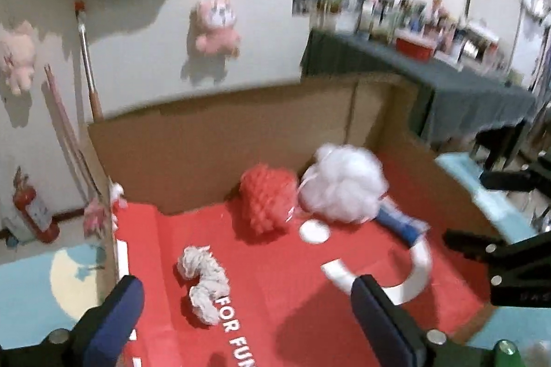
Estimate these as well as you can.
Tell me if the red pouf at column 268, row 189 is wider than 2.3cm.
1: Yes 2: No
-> 1
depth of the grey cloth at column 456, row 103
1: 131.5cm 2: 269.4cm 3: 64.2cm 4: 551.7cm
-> 3
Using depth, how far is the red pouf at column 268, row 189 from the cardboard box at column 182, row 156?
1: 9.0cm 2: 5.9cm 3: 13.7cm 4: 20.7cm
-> 1
